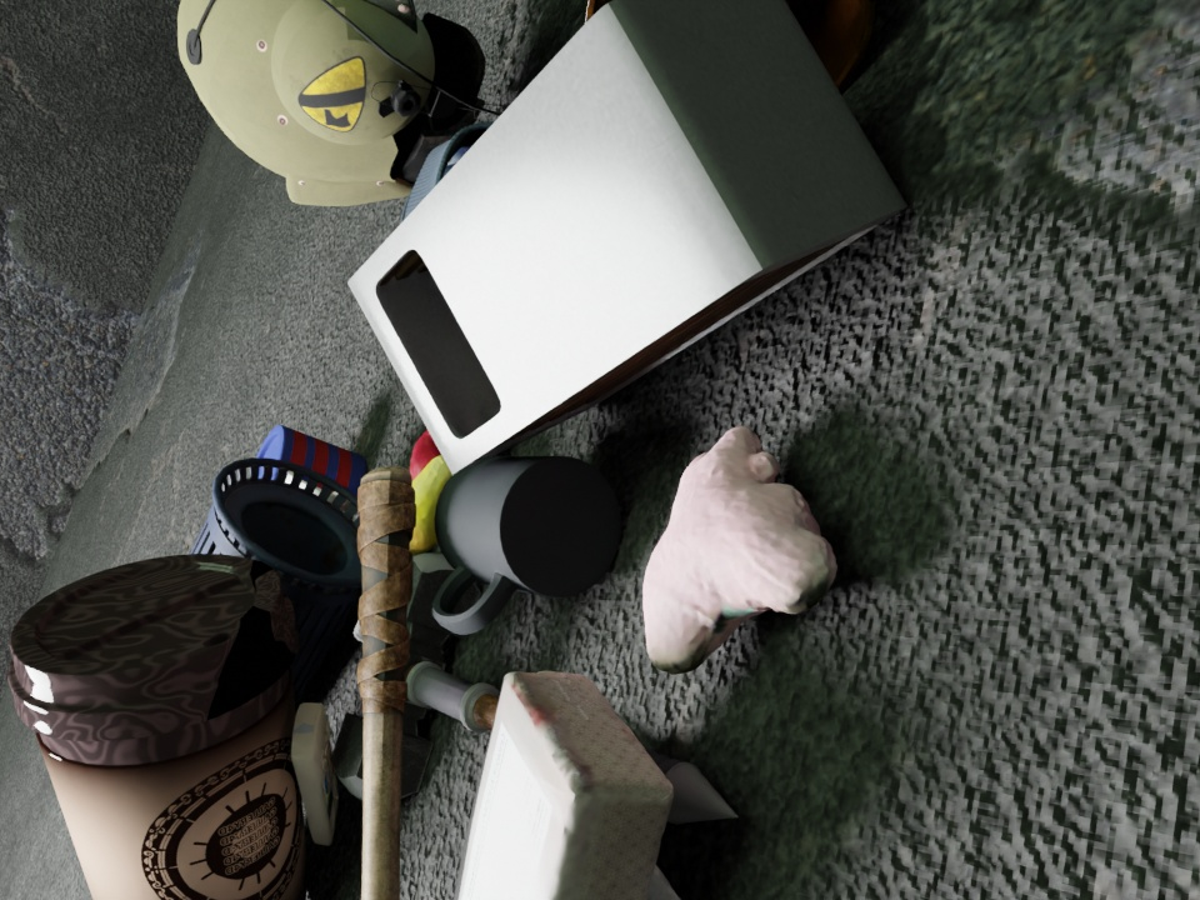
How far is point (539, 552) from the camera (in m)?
0.57
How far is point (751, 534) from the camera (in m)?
0.44
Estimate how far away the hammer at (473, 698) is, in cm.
58.0
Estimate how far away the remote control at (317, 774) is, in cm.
72.4
